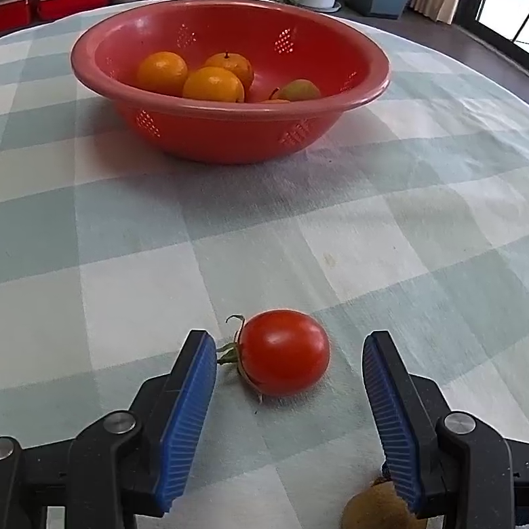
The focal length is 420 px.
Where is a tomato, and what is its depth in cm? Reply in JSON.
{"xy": [280, 351], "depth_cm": 13.2}
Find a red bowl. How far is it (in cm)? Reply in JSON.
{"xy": [287, 45], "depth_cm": 30.4}
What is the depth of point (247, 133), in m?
0.196
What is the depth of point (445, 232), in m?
0.222
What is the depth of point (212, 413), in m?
0.138
